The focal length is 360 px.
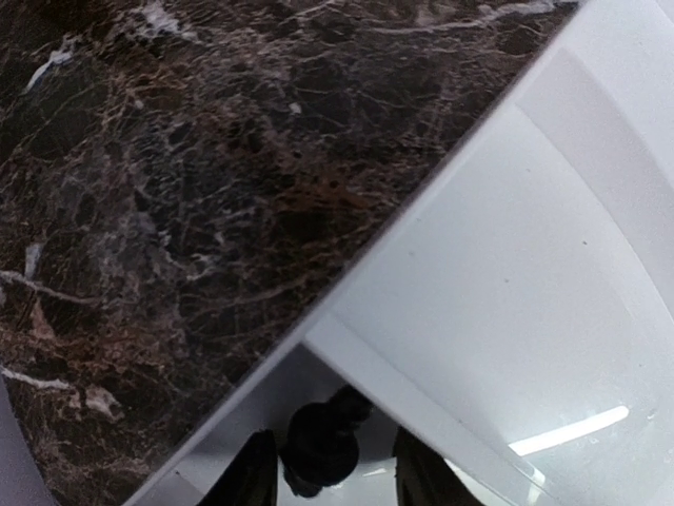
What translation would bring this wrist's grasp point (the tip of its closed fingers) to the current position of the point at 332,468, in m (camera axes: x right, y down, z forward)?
(-0.001, 0.000, -0.011)

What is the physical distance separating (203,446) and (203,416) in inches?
0.44

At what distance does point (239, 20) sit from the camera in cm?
9.0

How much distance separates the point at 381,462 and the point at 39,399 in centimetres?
13.0

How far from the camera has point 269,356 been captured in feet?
0.316

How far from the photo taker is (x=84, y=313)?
0.099 m

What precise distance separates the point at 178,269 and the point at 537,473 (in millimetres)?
135

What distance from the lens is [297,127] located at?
0.302 feet

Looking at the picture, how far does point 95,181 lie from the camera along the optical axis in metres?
0.096

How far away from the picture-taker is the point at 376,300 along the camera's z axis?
0.093 m

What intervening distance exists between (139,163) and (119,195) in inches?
0.45

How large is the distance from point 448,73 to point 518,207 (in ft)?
0.138

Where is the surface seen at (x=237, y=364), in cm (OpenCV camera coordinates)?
(-2.6, 3.1, 9.7)

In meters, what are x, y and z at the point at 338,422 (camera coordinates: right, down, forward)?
(0.003, 0.044, 0.088)

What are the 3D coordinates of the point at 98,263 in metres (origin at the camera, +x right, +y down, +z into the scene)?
(-0.072, 0.003, 0.097)

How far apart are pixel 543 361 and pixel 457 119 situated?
7.5 centimetres

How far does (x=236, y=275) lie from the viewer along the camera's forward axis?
0.096 meters

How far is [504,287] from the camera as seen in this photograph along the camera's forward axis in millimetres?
91

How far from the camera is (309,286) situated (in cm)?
9.5

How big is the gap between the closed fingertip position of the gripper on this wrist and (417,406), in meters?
0.025

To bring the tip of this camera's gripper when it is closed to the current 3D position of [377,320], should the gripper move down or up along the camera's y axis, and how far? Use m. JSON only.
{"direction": "up", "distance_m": 0.037}

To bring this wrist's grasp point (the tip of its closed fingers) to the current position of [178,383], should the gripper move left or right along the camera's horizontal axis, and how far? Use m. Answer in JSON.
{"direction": "left", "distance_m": 0.048}
